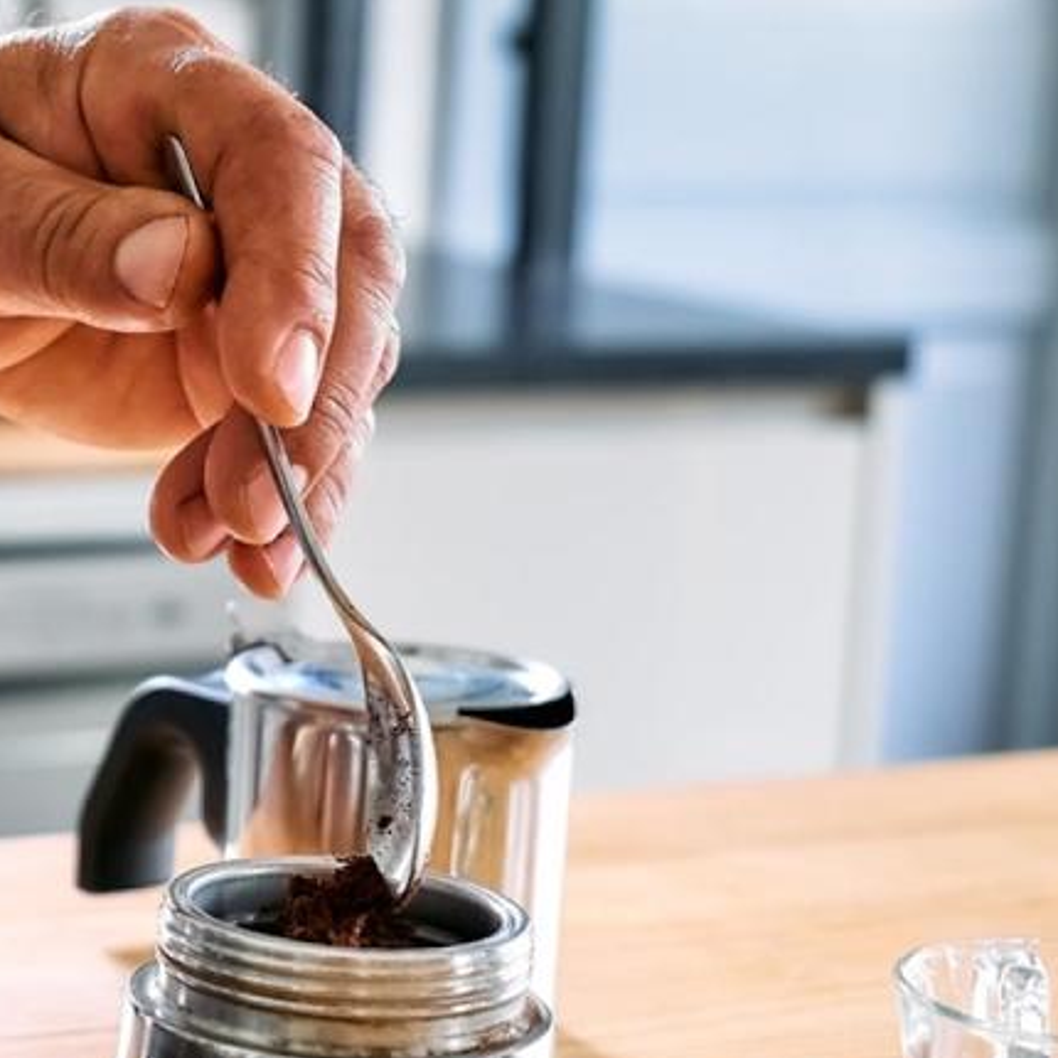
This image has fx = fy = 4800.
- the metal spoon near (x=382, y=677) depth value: 81 centimeters.
